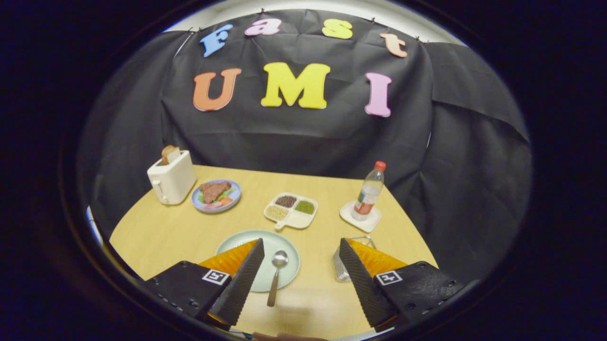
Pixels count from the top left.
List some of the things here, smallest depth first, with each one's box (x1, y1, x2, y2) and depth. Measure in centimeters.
1. silver spoon: [267, 250, 288, 306], 31.1 cm
2. light green plate: [216, 230, 300, 292], 36.0 cm
3. plastic water bottle: [352, 161, 386, 221], 41.0 cm
4. white divided dish: [340, 200, 381, 233], 44.2 cm
5. white divided dish: [264, 192, 318, 231], 45.7 cm
6. steak: [200, 181, 231, 204], 47.9 cm
7. blue plate: [191, 179, 241, 214], 53.5 cm
8. yellow letter: [261, 62, 331, 109], 64.1 cm

